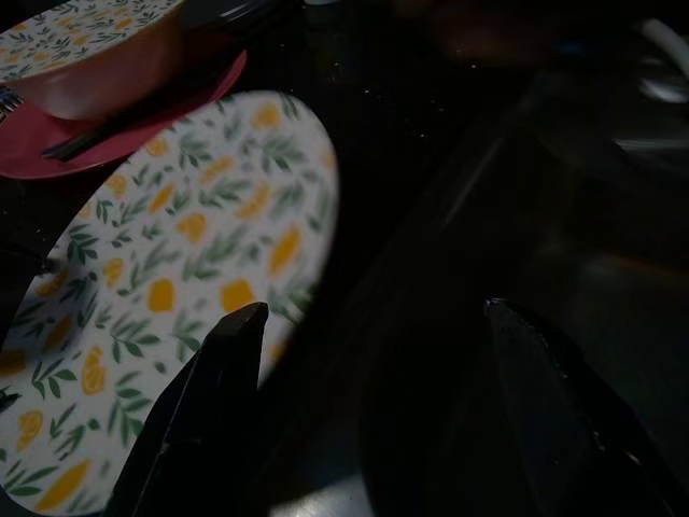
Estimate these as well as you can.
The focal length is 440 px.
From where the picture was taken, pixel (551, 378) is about 7.9 cm away.
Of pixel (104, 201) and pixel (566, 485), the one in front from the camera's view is pixel (566, 485).
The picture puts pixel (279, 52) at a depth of 39.9 cm.
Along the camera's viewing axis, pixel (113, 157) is 29.8 cm out.
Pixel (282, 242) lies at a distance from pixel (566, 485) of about 13.2 cm.
